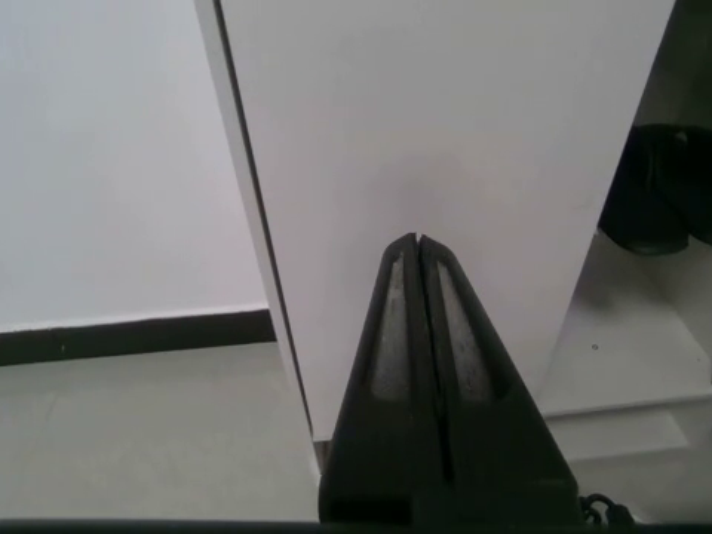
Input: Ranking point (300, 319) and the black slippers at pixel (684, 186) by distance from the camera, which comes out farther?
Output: The black slippers at pixel (684, 186)
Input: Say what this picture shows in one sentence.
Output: A black robot gripper points toward a white cabinet door, with dark footwear in the open compartment on the right.
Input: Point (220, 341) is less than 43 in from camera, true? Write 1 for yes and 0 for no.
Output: 1
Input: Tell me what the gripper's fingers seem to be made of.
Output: Black plastic or rubber
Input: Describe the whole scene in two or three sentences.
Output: A black two-fingered gripper reaches in from the bottom, in front of a plain white cabinet panel. To the left are a pale wall with a dark baseboard and a light grey floor. To the right, dark footwear sits inside an open white compartment.
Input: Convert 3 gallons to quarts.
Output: 12 quarts
